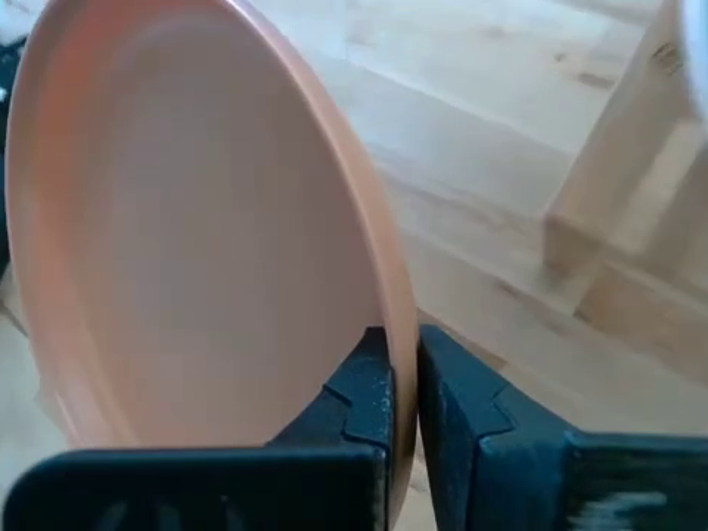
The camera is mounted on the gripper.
> Using depth, how far is the surface at (155, 189) from the surface at (645, 415)? Measure in centimetres. Digits only.
29
> Taking the surface at (447, 401) as the closer one, how much farther is the surface at (155, 189)? Measure in centimetres. Digits only.
9
> How much extra distance from the camera does the surface at (645, 415) have compared with the surface at (381, 331)? Measure in centimetres. Digits only.
17
